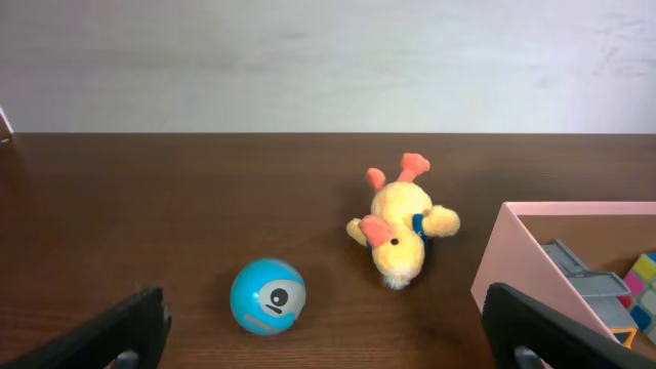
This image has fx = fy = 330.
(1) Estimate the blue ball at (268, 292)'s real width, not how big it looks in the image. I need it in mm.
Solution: about 55 mm
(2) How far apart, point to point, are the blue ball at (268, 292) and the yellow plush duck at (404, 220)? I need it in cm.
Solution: about 15.2 cm
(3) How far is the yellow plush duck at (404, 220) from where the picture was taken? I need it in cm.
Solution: about 32.7 cm
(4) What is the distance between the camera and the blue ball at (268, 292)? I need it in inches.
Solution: about 9.5 in
